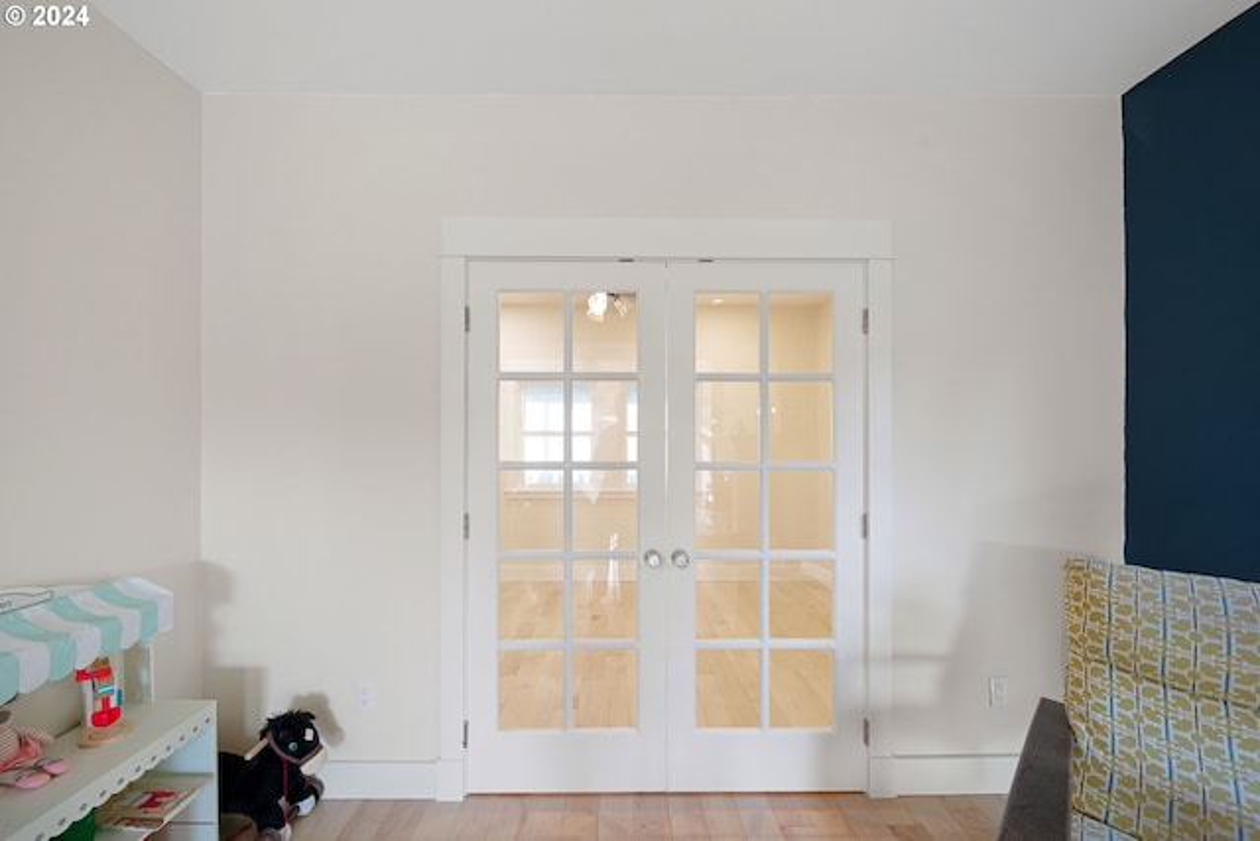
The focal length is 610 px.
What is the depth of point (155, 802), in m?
1.68
